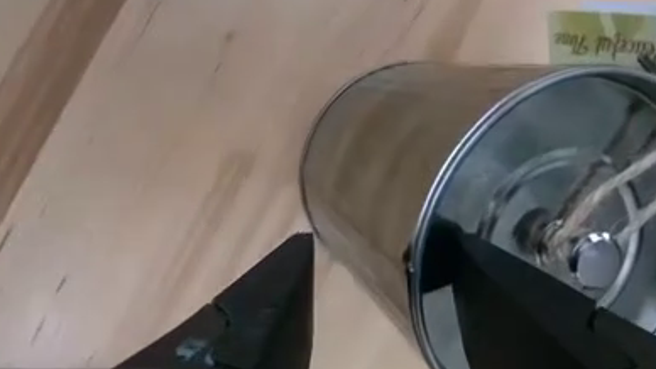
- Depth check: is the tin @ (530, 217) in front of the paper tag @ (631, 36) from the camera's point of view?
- Yes
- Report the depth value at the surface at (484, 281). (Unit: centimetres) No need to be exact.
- Depth: 8 cm.
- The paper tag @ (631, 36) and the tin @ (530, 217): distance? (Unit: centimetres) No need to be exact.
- Approximately 6 cm.
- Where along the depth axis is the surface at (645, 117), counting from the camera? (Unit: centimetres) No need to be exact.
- The depth is 11 cm.
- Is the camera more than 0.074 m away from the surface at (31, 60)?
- Yes
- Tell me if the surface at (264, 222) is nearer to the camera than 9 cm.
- No
